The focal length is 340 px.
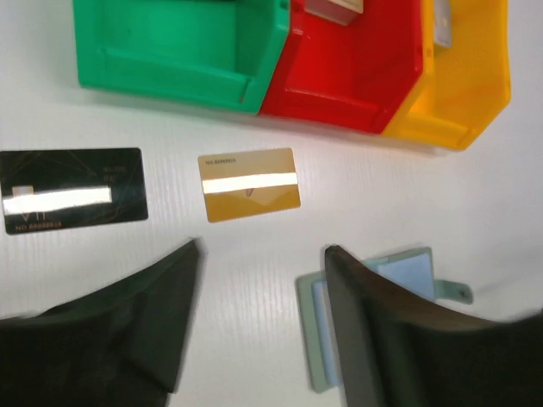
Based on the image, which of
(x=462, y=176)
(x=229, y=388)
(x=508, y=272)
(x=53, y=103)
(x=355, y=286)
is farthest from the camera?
(x=508, y=272)

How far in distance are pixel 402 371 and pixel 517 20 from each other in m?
0.598

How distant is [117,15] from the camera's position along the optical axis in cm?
24.4

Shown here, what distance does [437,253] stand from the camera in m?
0.379

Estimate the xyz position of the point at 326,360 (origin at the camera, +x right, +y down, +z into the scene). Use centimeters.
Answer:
(4.9, 14.0, 29.6)

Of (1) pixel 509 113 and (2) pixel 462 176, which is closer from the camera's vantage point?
(2) pixel 462 176

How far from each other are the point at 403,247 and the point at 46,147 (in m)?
0.329

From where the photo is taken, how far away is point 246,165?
28.3cm

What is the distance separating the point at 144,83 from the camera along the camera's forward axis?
22.0 centimetres

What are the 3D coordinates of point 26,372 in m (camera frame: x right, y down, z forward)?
(-0.043, 0.030, 0.059)

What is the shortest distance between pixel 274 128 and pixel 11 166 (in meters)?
0.192

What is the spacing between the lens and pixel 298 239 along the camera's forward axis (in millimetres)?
300

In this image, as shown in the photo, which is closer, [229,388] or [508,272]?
[229,388]

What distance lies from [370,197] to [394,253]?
0.066 meters

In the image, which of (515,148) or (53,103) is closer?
(53,103)

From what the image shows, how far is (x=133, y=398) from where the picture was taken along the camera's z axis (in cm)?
10.0

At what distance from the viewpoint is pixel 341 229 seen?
321mm

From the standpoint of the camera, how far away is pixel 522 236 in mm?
457

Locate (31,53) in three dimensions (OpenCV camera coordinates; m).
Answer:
(-0.156, -0.098, 0.220)

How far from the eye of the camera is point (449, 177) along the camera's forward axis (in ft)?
1.298

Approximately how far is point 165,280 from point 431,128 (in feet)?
0.974

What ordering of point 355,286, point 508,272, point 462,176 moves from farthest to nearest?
1. point 508,272
2. point 462,176
3. point 355,286
